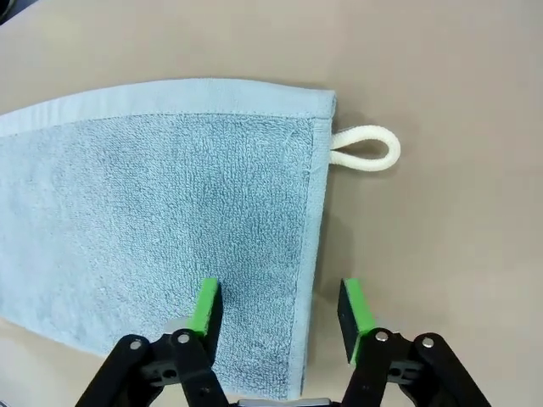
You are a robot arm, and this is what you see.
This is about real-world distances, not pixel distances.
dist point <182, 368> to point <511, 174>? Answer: 168 millimeters
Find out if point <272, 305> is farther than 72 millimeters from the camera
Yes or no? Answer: yes
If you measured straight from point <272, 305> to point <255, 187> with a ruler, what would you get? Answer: 60 millimeters
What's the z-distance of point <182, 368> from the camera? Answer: 84 millimeters
